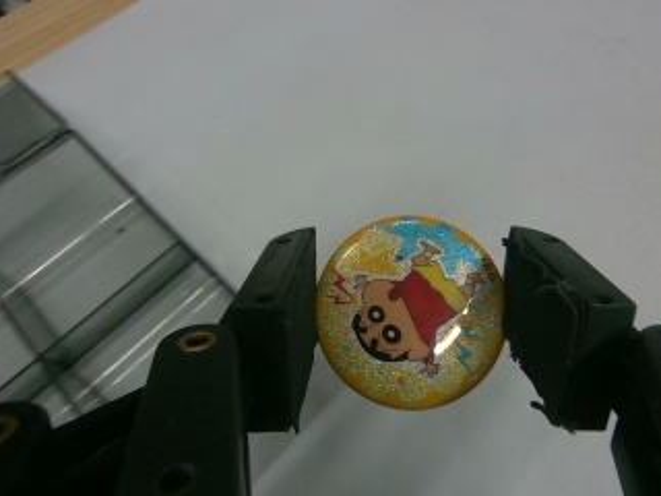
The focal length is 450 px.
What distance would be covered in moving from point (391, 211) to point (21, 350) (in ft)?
0.536

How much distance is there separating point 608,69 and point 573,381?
0.724ft

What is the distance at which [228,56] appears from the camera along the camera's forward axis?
261 mm

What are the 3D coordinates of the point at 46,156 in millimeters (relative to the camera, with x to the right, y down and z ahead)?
(-144, -47, 241)

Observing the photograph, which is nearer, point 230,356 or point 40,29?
point 230,356

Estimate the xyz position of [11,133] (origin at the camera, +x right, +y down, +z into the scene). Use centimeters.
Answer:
(-16.7, -6.1, 25.1)

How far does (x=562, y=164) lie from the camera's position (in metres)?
0.200

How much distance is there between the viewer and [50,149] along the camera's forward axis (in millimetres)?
243

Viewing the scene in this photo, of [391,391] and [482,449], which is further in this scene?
[482,449]

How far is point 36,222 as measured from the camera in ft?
0.727

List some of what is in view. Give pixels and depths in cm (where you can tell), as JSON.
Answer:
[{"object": "round yellow glitter badge", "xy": [407, 311], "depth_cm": 8.8}, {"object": "clear box", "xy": [44, 236]}]

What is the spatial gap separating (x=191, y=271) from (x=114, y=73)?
14.3cm

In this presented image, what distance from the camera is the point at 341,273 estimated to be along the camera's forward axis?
93mm

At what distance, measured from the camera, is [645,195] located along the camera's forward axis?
18.7cm

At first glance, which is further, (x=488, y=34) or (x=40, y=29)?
(x=40, y=29)

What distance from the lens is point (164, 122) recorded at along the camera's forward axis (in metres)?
0.243

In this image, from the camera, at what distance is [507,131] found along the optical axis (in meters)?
0.212

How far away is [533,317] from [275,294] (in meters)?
0.046
